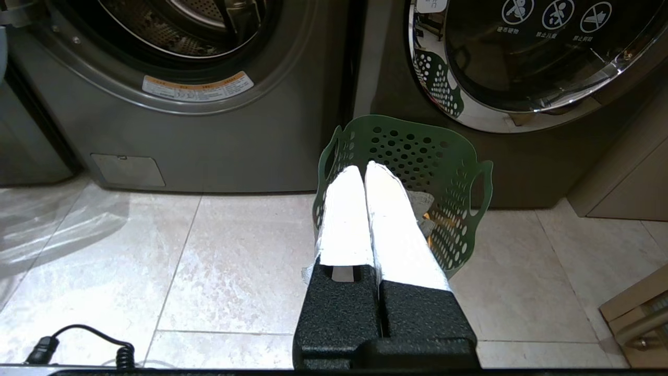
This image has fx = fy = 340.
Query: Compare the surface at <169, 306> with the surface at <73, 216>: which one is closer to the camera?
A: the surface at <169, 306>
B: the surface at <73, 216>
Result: A: the surface at <169, 306>
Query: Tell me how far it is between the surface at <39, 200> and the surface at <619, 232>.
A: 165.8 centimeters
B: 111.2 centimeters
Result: A: 165.8 centimeters
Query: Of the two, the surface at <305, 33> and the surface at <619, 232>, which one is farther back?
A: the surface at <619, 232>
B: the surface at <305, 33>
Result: A: the surface at <619, 232>
